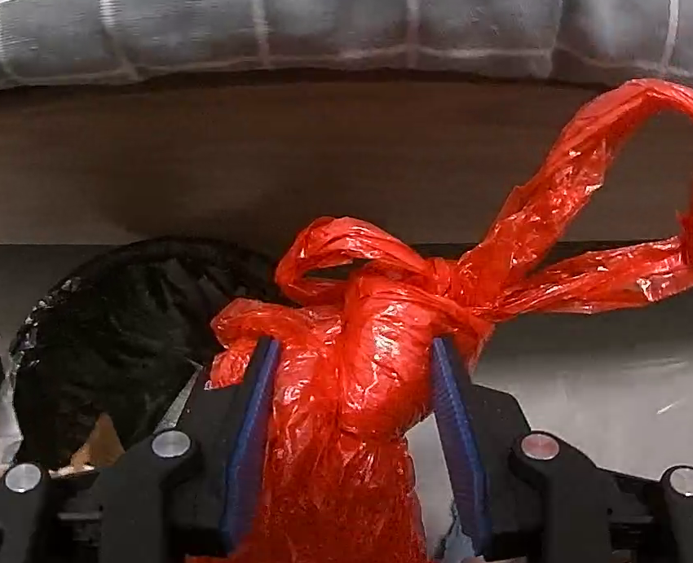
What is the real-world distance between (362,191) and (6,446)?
0.715 ft

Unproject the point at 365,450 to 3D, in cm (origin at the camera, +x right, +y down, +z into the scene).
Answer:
(0.4, 3.8, 10.8)

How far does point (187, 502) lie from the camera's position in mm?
69

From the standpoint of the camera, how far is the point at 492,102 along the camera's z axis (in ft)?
0.654

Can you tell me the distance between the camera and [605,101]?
0.111m

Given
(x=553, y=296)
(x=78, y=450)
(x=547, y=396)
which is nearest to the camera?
(x=553, y=296)

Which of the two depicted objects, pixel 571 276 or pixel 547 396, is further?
pixel 547 396

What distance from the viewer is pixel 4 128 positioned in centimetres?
20.9

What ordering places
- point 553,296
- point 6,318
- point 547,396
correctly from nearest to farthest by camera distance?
point 553,296 → point 547,396 → point 6,318

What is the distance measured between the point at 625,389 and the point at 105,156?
59.1 cm

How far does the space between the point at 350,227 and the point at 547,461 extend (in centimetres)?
7.4

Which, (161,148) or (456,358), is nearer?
(456,358)

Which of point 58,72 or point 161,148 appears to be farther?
point 161,148

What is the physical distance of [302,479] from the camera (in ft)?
0.336

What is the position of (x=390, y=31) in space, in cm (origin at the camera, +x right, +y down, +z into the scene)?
(1.3, -7.7, 14.1)

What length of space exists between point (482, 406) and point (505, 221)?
0.186 feet

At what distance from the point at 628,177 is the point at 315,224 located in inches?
8.64

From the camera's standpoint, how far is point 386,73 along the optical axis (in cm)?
18.6

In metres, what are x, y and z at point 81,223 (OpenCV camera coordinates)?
(-0.186, -0.036, 0.316)

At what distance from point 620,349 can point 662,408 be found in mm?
100

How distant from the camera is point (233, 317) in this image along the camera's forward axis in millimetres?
132

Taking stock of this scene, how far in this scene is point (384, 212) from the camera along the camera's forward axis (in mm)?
300

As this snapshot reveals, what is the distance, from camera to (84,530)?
0.214 feet
